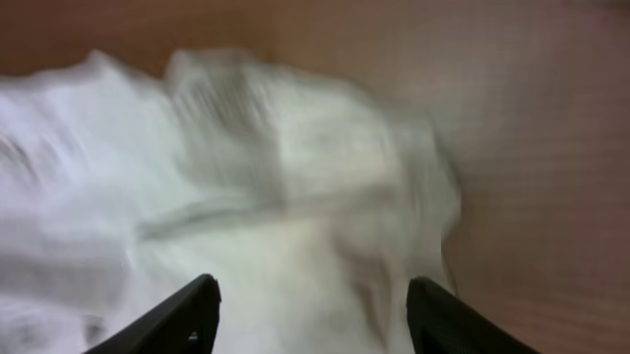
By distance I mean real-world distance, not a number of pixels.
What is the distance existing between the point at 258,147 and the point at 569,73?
0.204 meters

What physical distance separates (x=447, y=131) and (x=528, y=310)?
0.120 metres

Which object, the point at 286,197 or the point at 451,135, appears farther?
the point at 286,197

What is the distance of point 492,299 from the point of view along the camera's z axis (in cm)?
19.9

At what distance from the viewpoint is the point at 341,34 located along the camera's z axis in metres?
0.224

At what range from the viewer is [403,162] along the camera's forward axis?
0.701 feet

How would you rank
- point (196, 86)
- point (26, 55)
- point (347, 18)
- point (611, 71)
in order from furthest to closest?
point (26, 55), point (196, 86), point (347, 18), point (611, 71)

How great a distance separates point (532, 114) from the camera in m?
0.187

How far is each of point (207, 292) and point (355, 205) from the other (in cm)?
15.3

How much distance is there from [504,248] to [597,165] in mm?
68

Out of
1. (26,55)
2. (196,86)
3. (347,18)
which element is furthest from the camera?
(26,55)

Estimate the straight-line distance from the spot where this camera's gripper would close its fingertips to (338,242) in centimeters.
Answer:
13.9

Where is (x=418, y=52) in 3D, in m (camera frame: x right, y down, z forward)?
(0.069, -0.080, 0.207)

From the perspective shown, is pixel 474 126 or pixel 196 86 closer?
pixel 474 126

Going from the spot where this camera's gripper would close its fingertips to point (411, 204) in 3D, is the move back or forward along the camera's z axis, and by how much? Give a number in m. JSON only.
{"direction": "forward", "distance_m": 0.118}

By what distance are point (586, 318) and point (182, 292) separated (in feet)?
0.731

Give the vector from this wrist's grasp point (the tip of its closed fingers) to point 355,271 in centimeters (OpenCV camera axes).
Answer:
(3.1, 3.4, 13.3)

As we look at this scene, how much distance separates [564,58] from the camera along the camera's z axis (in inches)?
7.09

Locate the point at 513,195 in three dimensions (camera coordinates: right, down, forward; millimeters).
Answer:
(122, 12, 192)

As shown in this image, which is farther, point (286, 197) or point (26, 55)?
point (26, 55)

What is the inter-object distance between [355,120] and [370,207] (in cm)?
6.2

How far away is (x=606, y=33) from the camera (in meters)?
0.173

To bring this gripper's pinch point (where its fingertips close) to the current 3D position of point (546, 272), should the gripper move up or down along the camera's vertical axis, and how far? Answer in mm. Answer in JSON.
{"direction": "down", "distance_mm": 23}

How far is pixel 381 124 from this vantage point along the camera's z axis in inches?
8.56

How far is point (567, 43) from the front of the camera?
179 mm

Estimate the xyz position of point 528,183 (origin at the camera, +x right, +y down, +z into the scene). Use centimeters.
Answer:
(12.9, 0.5, 18.9)

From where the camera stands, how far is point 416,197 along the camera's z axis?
8.33 inches
